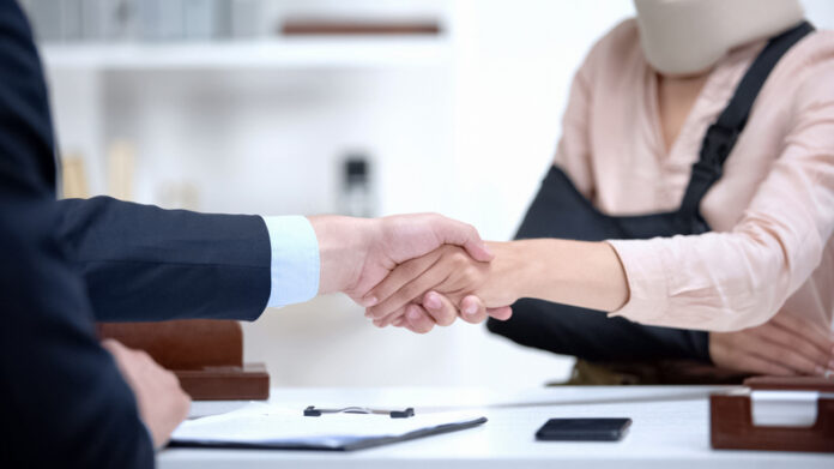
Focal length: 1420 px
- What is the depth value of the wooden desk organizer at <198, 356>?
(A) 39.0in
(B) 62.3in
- B
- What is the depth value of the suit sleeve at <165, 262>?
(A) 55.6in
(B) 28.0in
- A
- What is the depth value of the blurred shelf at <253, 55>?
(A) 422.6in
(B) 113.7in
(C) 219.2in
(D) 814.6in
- B
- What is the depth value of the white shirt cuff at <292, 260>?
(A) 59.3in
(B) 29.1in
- A
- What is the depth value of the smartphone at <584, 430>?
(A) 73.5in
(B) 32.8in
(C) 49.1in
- C
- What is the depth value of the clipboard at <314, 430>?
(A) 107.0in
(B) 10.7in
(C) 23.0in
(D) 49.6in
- D
